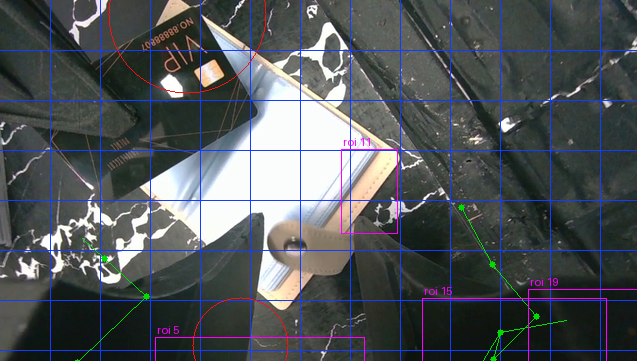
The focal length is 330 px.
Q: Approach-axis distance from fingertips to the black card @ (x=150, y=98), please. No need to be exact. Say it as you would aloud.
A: four centimetres
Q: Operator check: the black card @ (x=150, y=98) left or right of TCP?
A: left
